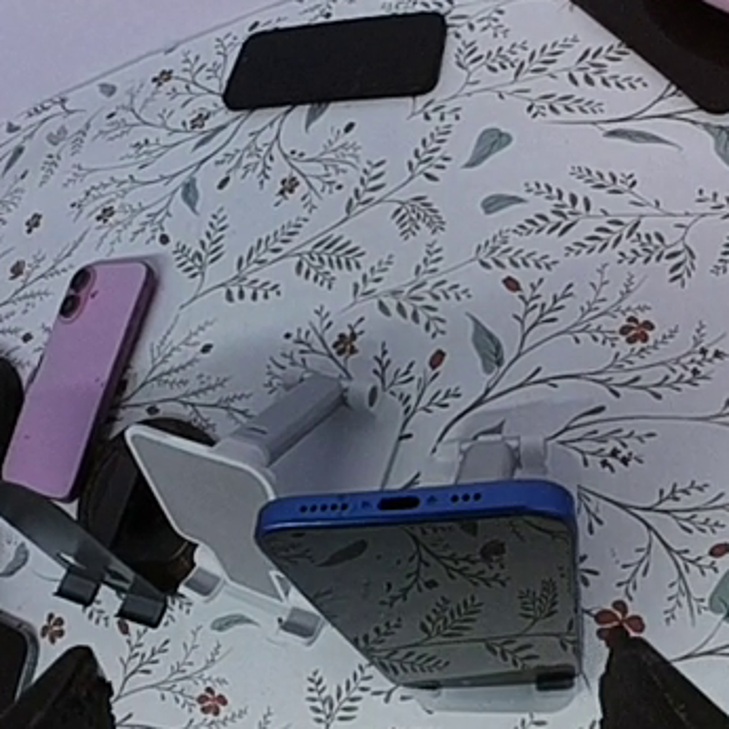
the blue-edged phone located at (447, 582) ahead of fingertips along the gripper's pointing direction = 5.7 cm.
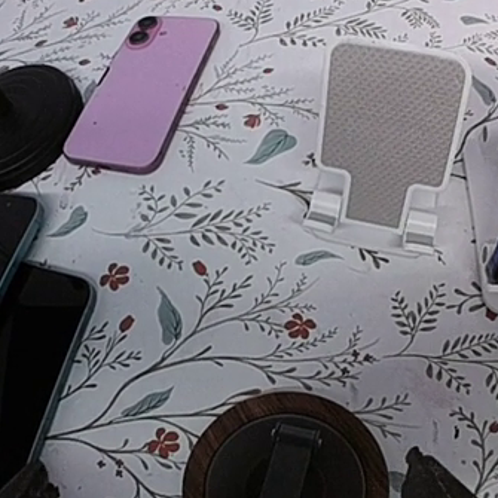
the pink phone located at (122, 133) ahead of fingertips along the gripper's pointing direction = 25.4 cm.
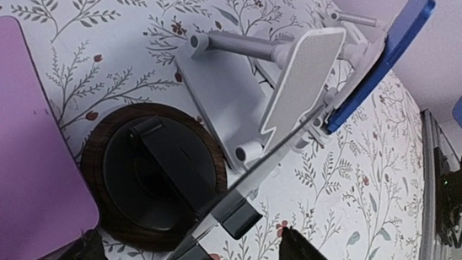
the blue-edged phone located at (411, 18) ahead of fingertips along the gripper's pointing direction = 10.4 cm.
